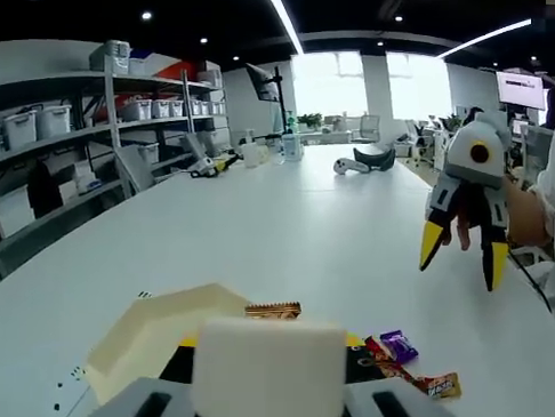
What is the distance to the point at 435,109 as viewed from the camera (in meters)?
4.417

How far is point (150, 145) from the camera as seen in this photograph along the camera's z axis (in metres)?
2.550

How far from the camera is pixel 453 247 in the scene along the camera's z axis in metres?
0.331

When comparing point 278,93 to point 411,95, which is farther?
point 411,95

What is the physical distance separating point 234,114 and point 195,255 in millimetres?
5068

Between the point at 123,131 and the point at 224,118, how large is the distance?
2.263 meters

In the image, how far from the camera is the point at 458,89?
4118mm

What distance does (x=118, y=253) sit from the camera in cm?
44.4

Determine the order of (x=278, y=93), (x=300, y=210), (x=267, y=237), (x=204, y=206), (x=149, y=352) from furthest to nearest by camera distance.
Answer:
1. (x=278, y=93)
2. (x=204, y=206)
3. (x=300, y=210)
4. (x=267, y=237)
5. (x=149, y=352)

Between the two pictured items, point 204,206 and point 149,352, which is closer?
point 149,352

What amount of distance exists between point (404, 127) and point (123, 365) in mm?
5837

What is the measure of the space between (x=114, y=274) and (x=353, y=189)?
0.640m

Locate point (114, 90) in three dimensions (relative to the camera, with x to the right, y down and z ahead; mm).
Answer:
(-1907, -1421, 2125)

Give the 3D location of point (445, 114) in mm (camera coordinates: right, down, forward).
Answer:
(4001, -2256, 4381)

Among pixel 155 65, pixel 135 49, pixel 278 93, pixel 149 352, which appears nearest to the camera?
pixel 149 352

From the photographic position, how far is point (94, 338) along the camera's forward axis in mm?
212

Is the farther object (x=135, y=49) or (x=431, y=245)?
(x=135, y=49)

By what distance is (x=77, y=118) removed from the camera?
173.4 cm

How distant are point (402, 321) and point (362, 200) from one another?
0.398m

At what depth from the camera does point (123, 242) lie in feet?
1.614

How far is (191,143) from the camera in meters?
2.078

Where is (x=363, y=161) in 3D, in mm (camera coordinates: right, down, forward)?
(328, -179, 866)

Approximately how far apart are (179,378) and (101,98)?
291.8cm
